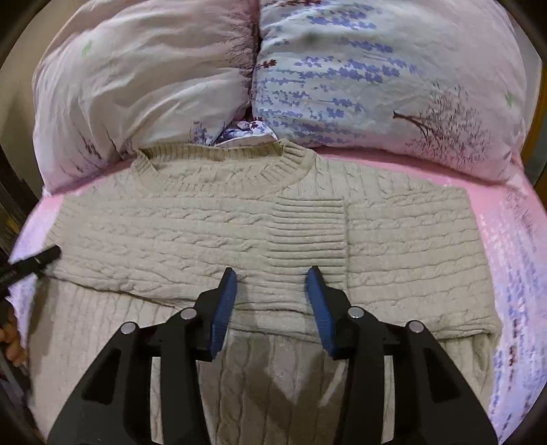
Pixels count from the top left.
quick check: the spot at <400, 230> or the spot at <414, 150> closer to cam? The spot at <400, 230>.
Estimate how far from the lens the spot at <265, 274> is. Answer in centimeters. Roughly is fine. 13 cm.
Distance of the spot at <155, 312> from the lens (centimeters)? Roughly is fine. 12 cm.
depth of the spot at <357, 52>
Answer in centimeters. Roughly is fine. 13 cm.
